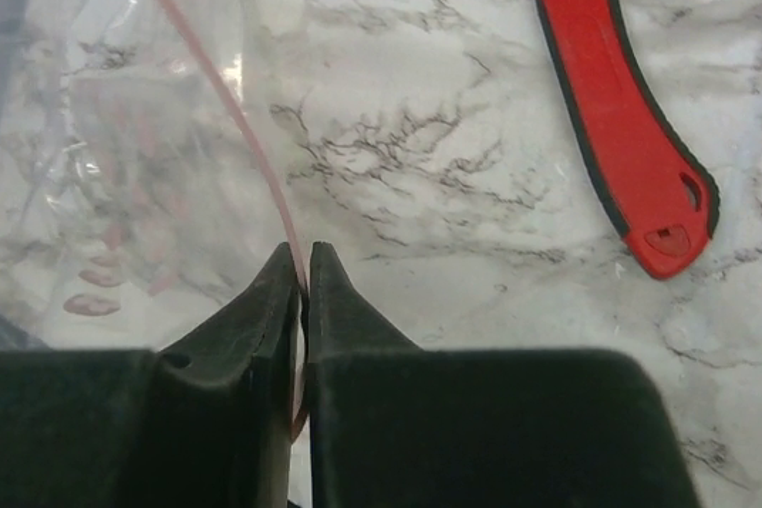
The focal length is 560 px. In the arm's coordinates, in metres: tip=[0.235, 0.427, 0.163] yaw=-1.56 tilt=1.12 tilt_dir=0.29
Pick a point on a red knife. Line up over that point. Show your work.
Red knife: at (624, 167)
Going straight down, the gripper lands at: (464, 267)
Gap right in the image ≈ 0.074 m
Gap up in the image ≈ 0.038 m
Image right, in the arm's axes = (cos(yaw), sin(yaw)) = (cos(-1.56), sin(-1.56)) = (0.011, -1.000)
Image up, in the arm's axes = (-sin(yaw), cos(yaw)) = (1.000, 0.011)
Move = gap right × image right + gap up × image up = 0.074 × (0.011, -1.000) + 0.038 × (1.000, 0.011) = (0.039, -0.074) m
New position = tip + move = (0.235, 0.427) + (0.039, -0.074) = (0.274, 0.353) m
Length of the move = √(0.039² + (-0.074)²) = 0.084 m
Lined up already (within 0.02 m)? 0.084 ≥ 0.02, so no
